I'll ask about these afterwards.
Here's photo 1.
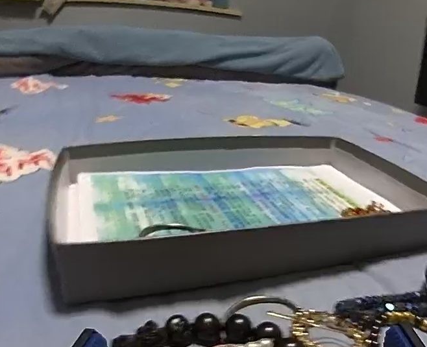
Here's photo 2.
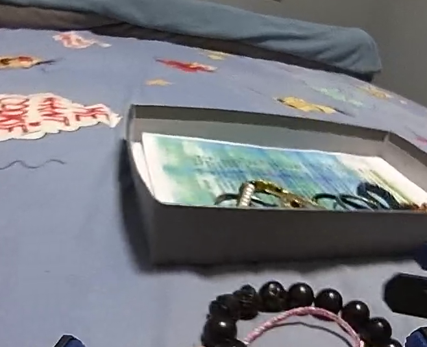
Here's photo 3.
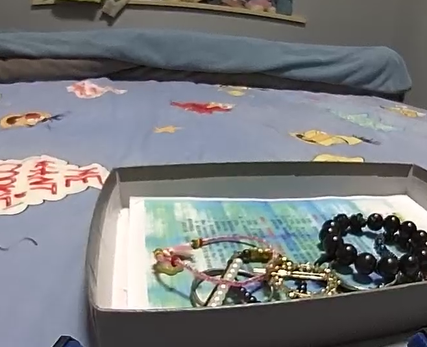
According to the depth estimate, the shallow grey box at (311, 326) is seventeen centimetres from the camera.
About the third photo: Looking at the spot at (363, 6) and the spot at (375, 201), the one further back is the spot at (363, 6).
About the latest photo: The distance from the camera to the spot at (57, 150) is forty-seven centimetres.
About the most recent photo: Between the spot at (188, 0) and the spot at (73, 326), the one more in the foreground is the spot at (73, 326).
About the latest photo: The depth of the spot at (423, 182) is thirty-five centimetres.
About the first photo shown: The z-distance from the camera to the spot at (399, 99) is two hundred five centimetres.
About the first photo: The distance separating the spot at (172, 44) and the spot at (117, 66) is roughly nineteen centimetres.
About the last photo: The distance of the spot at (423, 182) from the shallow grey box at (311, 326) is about twenty-five centimetres.
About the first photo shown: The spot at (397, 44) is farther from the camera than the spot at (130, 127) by one hundred forty-six centimetres.
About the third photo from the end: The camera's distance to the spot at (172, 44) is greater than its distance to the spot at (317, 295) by one hundred two centimetres.
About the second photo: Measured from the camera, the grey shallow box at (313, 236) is twenty-two centimetres away.
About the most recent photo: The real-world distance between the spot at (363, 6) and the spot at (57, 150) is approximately two hundred forty-eight centimetres.
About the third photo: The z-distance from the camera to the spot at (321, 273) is twenty-three centimetres.
